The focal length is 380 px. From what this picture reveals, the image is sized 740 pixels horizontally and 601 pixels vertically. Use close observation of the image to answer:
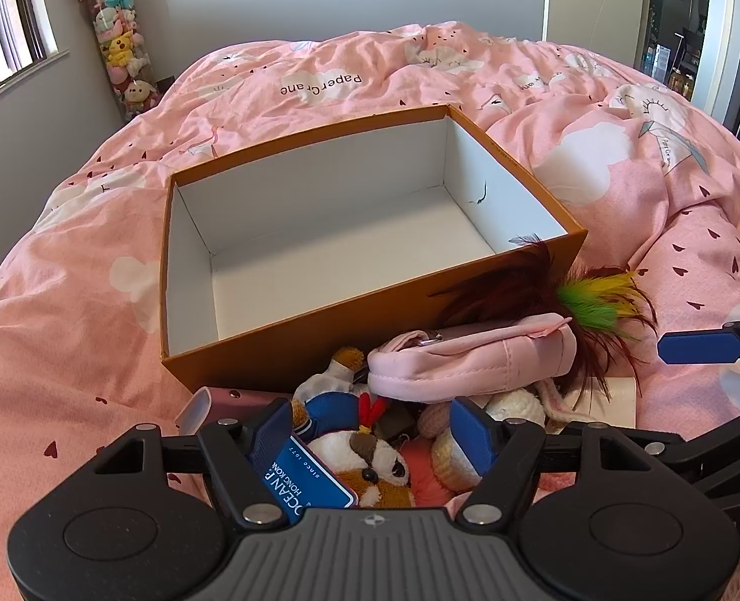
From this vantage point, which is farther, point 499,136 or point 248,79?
point 248,79

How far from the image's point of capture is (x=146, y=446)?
7.7 centimetres

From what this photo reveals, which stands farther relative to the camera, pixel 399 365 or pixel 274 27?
pixel 274 27

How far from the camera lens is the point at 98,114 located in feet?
4.889

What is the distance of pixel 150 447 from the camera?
7.7 cm

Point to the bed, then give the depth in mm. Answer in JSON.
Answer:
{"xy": [71, 292], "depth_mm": 253}

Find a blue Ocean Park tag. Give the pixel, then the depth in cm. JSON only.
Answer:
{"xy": [307, 477], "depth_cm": 14.8}

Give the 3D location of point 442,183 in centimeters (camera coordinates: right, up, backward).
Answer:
(9.0, 14.6, -44.3)

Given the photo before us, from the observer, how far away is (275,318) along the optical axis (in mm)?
345

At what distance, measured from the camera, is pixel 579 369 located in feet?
0.728

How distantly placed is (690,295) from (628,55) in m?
2.669

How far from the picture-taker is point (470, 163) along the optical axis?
36.3cm

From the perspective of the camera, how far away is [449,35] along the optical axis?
0.876 meters

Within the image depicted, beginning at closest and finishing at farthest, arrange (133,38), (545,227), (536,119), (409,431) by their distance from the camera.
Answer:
(409,431)
(545,227)
(536,119)
(133,38)

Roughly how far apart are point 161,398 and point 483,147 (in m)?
0.362

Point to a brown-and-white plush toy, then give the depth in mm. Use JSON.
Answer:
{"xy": [372, 457], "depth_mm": 166}

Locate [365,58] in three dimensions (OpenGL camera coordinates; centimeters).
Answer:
(-1.2, 55.6, -72.9)

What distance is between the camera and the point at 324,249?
0.397 meters

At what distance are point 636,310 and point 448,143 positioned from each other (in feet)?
0.883

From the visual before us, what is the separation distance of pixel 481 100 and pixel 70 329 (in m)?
0.727
